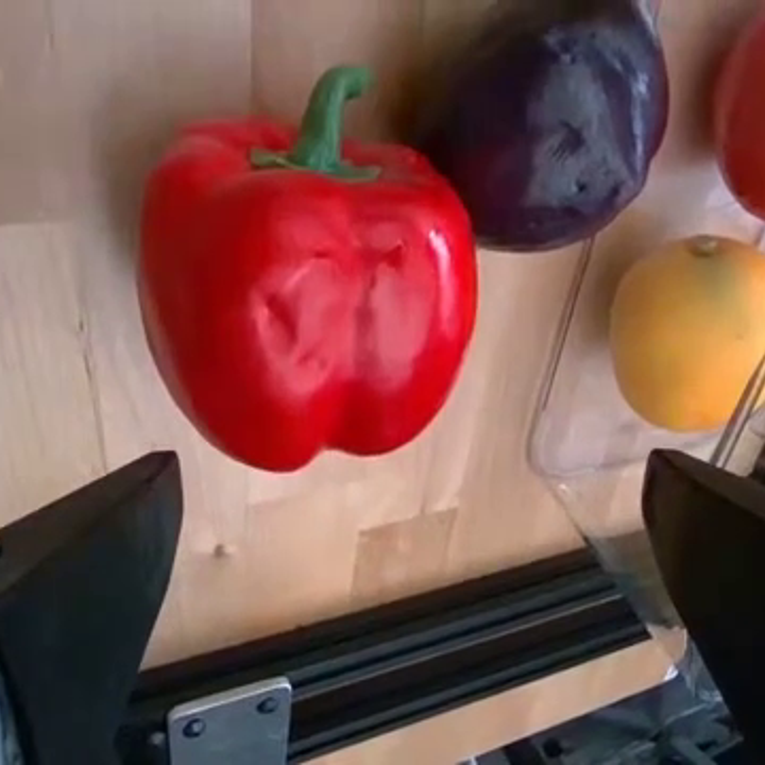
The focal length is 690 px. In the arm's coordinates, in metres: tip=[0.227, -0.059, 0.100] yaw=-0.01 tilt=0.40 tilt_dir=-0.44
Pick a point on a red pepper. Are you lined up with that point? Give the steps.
Red pepper: at (304, 279)
Spot straight below the gripper: (318, 377)
Gap right in the image ~ -0.003 m
Gap up in the image ~ 0.022 m
Image right, in the arm's axes = (cos(yaw), sin(yaw)) = (cos(-0.01), sin(-0.01)) = (1.000, -0.010)
Image up, in the arm's axes = (-sin(yaw), cos(yaw)) = (0.010, 1.000)
Move = gap right * image right + gap up * image up = -0.003 * (1.000, -0.010) + 0.022 * (0.010, 1.000) = (-0.003, 0.022) m
Goal = tip + move = (0.227, -0.059) + (-0.003, 0.022) = (0.224, -0.037) m
Distance to move = sqrt((-0.003)**2 + 0.022**2) = 0.022 m
Lined up (within 0.02 m)? 0.022 >= 0.02, so no
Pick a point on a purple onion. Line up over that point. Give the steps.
Purple onion: at (547, 115)
Spot straight below the gripper: (318, 377)
Gap right in the image ~ 0.067 m
Gap up in the image ~ 0.045 m
Image right, in the arm's axes = (cos(yaw), sin(yaw)) = (cos(-0.01), sin(-0.01)) = (1.000, -0.010)
Image up, in the arm's axes = (-sin(yaw), cos(yaw)) = (0.010, 1.000)
Move = gap right * image right + gap up * image up = 0.067 * (1.000, -0.010) + 0.045 * (0.010, 1.000) = (0.067, 0.044) m
Goal = tip + move = (0.227, -0.059) + (0.067, 0.044) = (0.294, -0.015) m
Distance to move = sqrt(0.067**2 + 0.044**2) = 0.080 m
Already lined up (within 0.02 m)? 0.080 >= 0.02, so no
